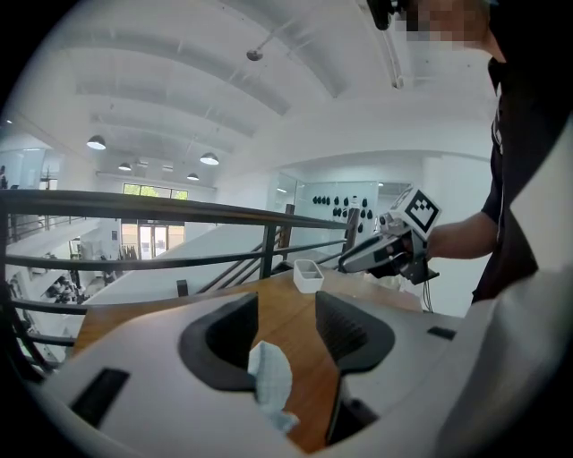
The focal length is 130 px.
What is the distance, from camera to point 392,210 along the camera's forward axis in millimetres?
209

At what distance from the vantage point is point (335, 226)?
1.361 meters

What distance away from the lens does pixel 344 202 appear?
4.024 metres

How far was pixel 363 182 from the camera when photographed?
3621 millimetres

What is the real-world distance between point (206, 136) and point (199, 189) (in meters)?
2.672

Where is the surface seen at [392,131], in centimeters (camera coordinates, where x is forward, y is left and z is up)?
(147.4, -158.2, 144.0)

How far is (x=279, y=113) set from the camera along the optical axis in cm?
289.2

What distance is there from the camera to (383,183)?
3.280 m

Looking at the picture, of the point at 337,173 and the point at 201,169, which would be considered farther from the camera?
the point at 201,169

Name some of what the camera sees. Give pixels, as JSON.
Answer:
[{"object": "zipper pouch", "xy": [269, 374]}]

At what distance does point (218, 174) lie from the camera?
19.035ft

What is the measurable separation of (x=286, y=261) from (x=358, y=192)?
289.6 cm

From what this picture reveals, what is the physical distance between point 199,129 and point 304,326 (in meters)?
5.406

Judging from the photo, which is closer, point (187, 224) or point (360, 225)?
point (360, 225)

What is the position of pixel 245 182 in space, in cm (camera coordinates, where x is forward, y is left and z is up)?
(439.4, 143.6, 151.6)

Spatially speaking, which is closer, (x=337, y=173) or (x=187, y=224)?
(x=337, y=173)

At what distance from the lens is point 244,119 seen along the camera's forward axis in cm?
328.3

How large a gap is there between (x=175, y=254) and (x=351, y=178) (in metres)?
4.507
